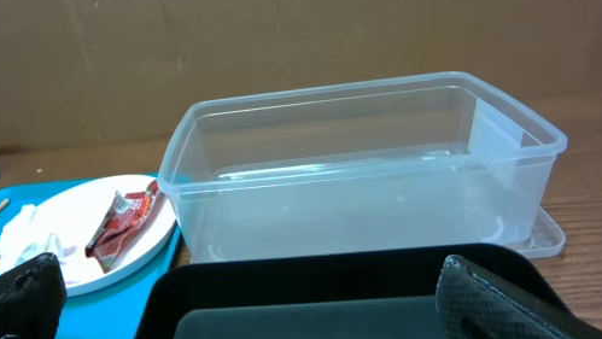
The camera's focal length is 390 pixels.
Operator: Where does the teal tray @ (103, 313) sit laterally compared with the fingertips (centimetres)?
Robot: left: 12 centimeters
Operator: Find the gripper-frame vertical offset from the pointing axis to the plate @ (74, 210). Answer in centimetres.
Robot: down: 21 centimeters
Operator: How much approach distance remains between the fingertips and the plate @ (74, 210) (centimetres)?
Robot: approx. 31 centimeters
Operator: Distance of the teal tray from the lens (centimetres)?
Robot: approx. 33 centimeters
